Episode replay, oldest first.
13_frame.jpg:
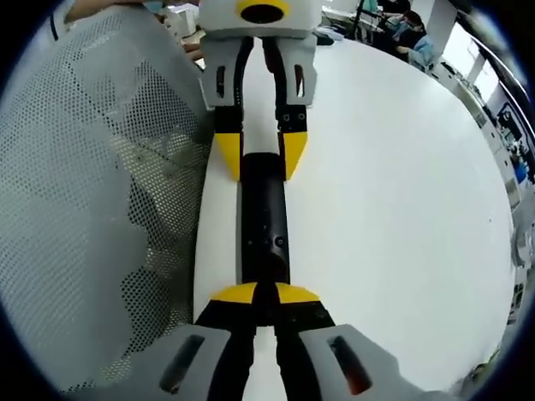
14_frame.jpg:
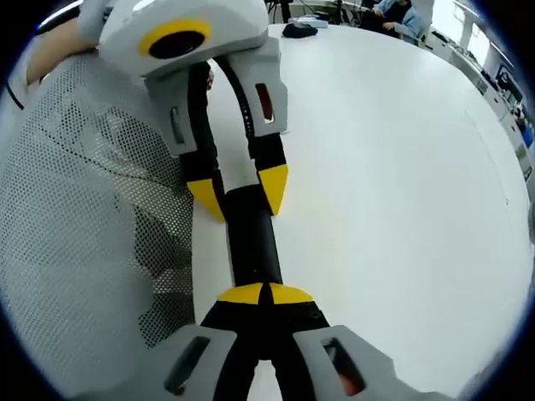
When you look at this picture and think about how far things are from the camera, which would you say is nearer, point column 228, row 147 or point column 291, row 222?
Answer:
Point column 291, row 222 is closest.
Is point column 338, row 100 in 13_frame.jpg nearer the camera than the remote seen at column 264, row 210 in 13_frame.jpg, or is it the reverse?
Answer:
The remote seen at column 264, row 210 in 13_frame.jpg sits closer.
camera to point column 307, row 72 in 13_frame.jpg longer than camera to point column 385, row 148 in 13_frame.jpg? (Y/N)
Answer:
N
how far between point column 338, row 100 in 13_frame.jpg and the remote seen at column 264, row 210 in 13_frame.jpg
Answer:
8.5 inches or so.
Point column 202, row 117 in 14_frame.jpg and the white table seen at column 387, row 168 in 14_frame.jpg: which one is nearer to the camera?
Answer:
Point column 202, row 117 in 14_frame.jpg sits closer.
